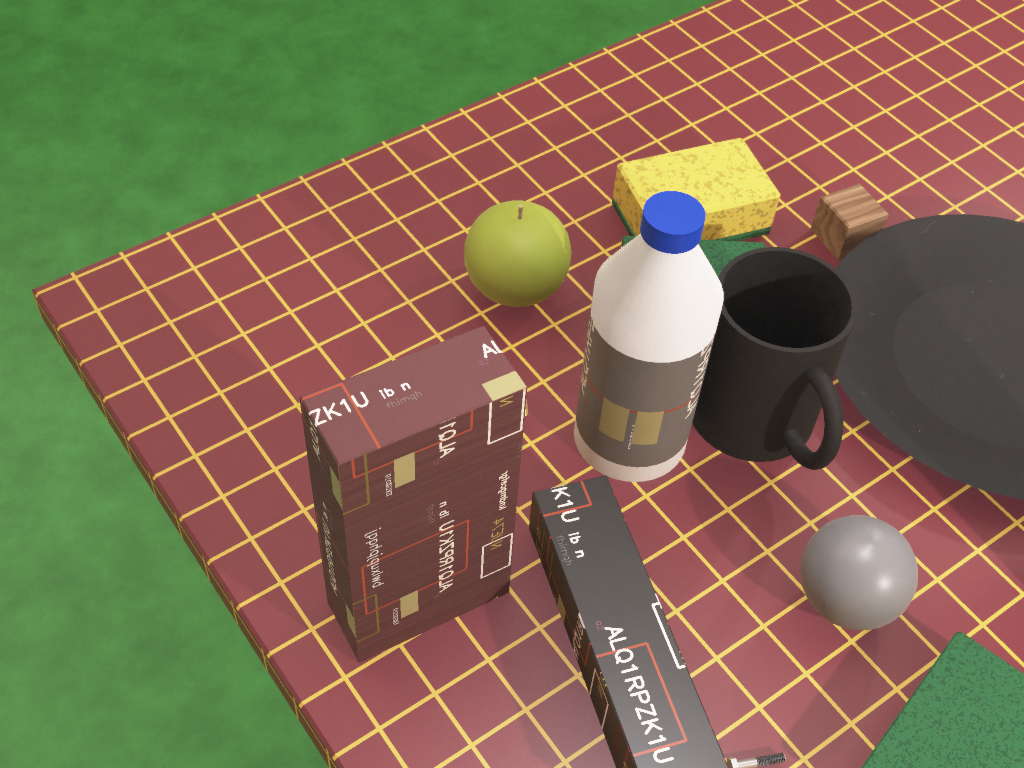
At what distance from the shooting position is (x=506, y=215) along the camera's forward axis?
785mm

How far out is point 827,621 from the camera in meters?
0.692

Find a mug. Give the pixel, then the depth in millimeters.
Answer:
(768, 380), 696 millimeters

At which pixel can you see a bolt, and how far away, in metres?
[756, 761], 0.635 metres

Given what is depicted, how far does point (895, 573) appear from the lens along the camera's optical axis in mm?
649

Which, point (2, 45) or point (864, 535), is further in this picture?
point (2, 45)

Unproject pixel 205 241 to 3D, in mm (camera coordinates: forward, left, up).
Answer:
(844, 200, 93)

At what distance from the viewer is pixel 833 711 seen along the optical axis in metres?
0.660

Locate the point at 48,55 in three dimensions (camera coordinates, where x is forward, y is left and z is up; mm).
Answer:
(1990, 714, 506)

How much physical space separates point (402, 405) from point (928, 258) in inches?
17.81

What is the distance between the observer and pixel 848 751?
0.647 metres

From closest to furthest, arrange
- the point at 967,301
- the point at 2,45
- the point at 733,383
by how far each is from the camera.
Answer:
the point at 733,383 → the point at 967,301 → the point at 2,45

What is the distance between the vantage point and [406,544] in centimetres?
59.9

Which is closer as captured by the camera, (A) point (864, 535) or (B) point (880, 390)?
(A) point (864, 535)

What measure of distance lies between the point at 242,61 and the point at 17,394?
2.253 feet

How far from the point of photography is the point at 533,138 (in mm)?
921

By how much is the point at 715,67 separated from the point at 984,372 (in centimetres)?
32.6

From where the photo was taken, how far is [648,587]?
657mm

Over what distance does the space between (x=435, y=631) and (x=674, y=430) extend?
170 millimetres
